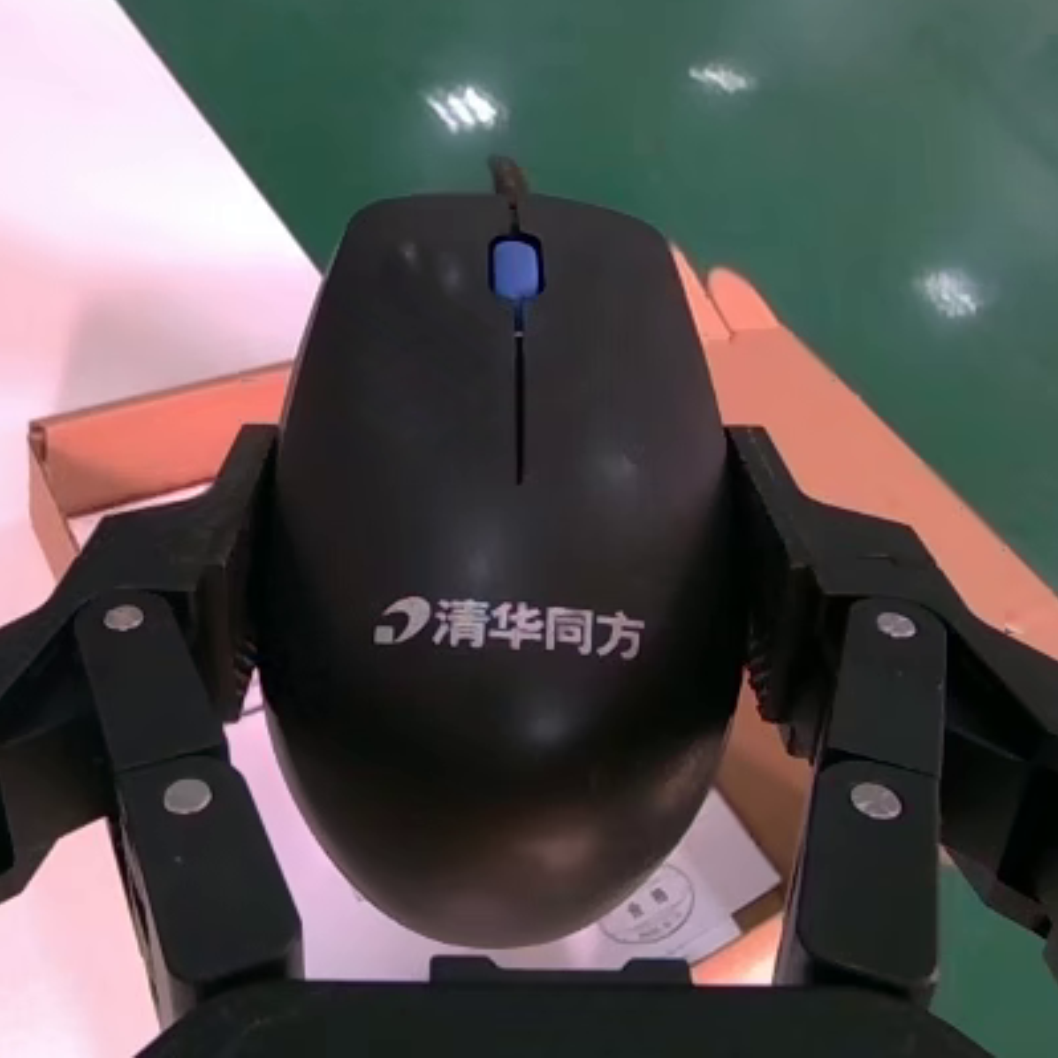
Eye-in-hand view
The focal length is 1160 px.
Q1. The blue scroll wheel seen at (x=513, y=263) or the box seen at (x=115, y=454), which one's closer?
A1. blue scroll wheel

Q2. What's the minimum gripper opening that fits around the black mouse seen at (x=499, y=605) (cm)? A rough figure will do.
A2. 5

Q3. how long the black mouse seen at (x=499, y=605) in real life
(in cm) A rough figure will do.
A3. 9

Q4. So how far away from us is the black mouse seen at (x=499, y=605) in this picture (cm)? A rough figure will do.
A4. 12

